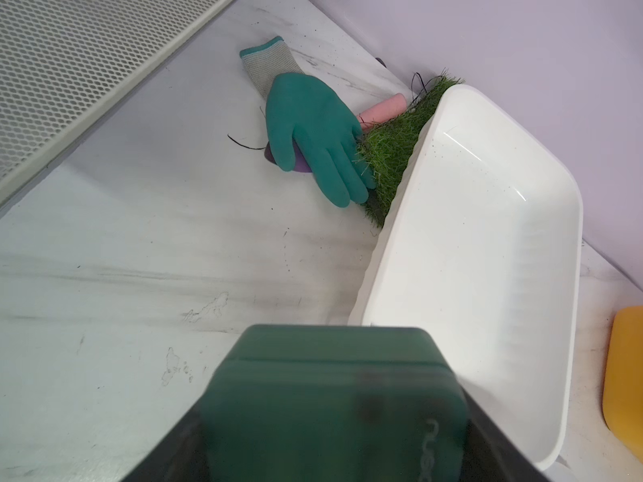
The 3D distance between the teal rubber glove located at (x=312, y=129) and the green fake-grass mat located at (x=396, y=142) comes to 12.0 cm.
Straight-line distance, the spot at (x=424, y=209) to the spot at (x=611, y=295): 45.6 cm.
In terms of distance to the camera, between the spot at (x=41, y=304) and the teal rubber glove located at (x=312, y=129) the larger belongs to the teal rubber glove located at (x=312, y=129).
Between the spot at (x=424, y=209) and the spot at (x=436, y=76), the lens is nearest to the spot at (x=424, y=209).
